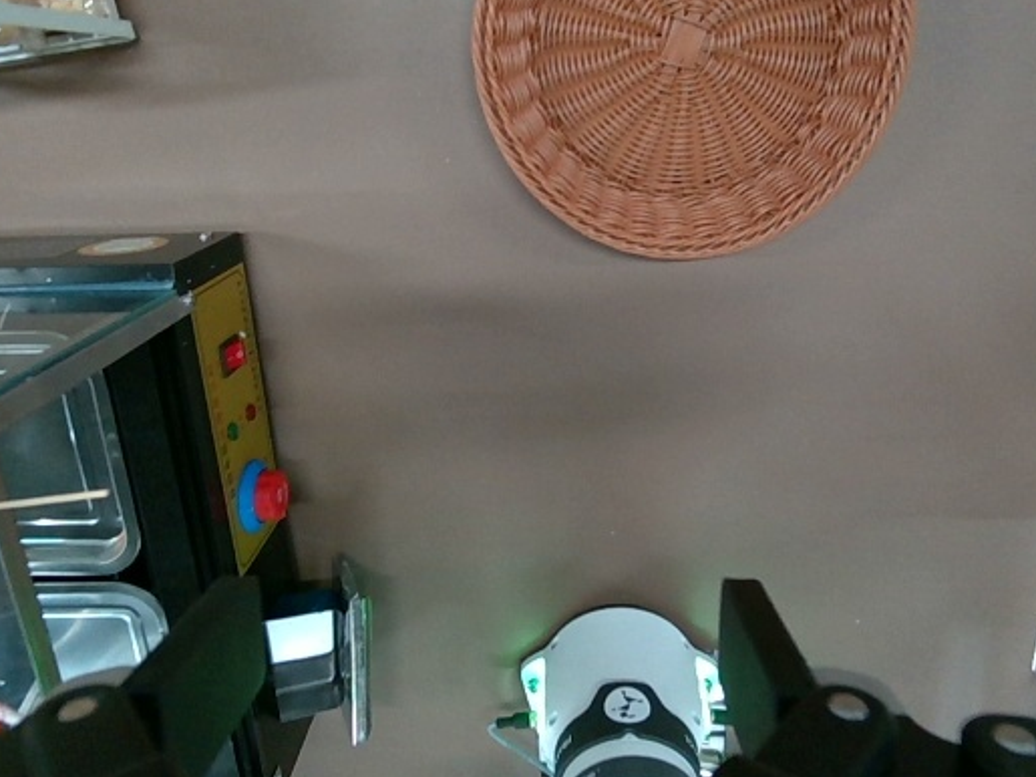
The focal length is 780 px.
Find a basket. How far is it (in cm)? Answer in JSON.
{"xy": [695, 27], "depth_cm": 55.8}
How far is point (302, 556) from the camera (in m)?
0.725
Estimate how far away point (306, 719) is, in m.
0.765
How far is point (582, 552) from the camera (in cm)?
71.6
